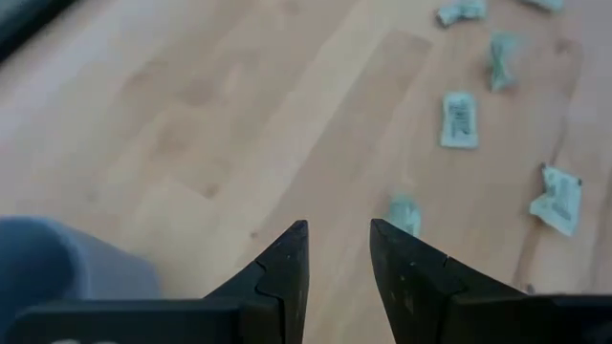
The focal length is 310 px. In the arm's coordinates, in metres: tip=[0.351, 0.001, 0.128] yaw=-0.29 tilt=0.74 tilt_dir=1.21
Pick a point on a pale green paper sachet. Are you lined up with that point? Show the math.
Pale green paper sachet: at (556, 206)
Where the gripper would land if lowered straight down: (310, 267)
Offset right in the picture: about 0.198 m
Offset up in the picture: about 0.047 m
Picture right, in the arm's axes = (cos(yaw), sin(yaw)) = (cos(-0.29), sin(-0.29)) = (0.958, -0.286)
Picture up, in the arm's axes = (-sin(yaw), cos(yaw)) = (0.286, 0.958)
Move = offset right * picture right + offset up * picture up = 0.198 * (0.958, -0.286) + 0.047 * (0.286, 0.958) = (0.203, -0.012) m
Goal = tip + move = (0.351, 0.001) + (0.203, -0.012) = (0.554, -0.011) m
Distance to move = sqrt(0.203^2 + (-0.012)^2) = 0.203 m
Lined up (within 0.02 m)? 0.203 >= 0.02, so no
